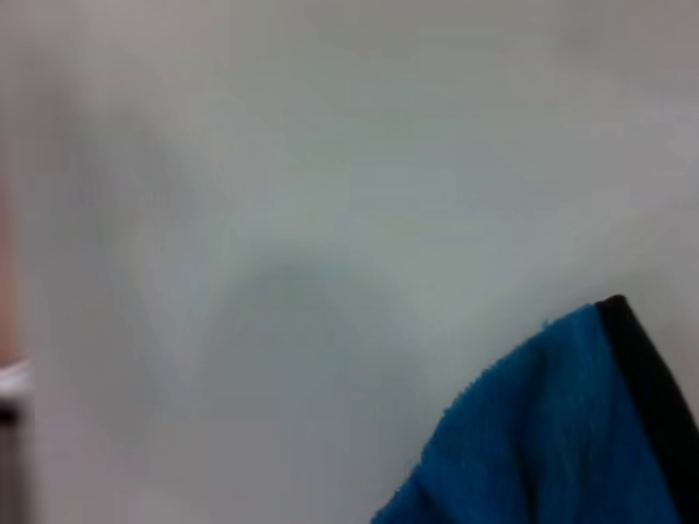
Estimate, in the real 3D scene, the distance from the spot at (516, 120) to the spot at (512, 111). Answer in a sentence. It's about 0.3 cm.
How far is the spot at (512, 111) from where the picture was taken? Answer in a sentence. It's 21.9 cm away.
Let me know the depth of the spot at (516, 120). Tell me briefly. Depth: 21.8 cm.
